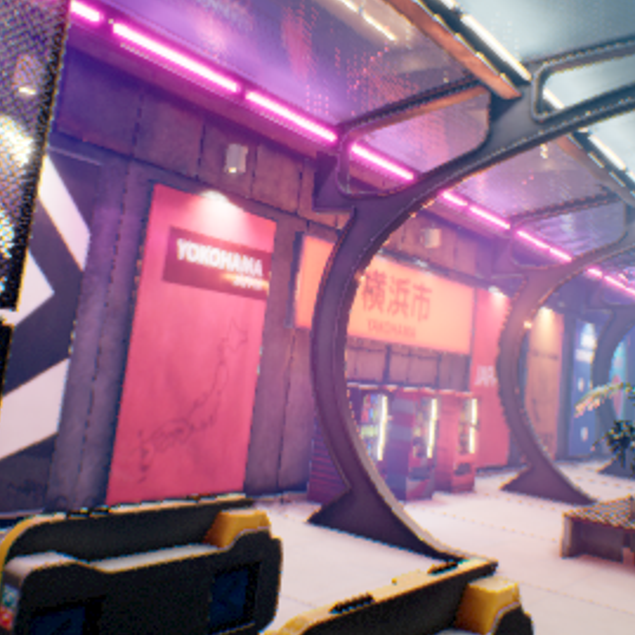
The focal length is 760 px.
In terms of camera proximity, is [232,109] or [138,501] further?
[232,109]

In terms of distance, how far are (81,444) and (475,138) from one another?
34.5m

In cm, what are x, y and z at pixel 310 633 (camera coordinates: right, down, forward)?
(-3, 125, 322)

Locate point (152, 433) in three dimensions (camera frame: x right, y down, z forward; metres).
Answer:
(-2.27, 1.52, 10.66)

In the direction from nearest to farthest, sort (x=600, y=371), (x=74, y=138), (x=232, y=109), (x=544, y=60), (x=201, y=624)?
(x=201, y=624) → (x=74, y=138) → (x=544, y=60) → (x=232, y=109) → (x=600, y=371)

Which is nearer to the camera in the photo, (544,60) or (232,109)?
(544,60)

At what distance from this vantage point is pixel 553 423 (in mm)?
23267

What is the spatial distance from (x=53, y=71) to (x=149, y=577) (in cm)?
316

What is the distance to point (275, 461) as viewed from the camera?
13.1 m

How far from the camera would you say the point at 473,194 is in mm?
18589

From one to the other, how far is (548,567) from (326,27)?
2448 centimetres

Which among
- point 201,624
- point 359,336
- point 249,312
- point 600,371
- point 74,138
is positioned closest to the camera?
point 201,624

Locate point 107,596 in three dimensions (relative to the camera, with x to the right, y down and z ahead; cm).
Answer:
(-119, 154, 450)

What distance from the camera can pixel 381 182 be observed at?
1479 cm

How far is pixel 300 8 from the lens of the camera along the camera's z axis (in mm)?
28225

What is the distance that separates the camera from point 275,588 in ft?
18.7

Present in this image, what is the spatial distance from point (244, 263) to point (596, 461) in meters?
19.0

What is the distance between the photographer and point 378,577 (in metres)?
9.27

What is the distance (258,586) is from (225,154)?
7.43 metres

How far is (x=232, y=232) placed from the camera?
11622 mm

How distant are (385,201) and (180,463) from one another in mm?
4912

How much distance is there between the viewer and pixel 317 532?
11.2 meters

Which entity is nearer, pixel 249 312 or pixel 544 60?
pixel 544 60
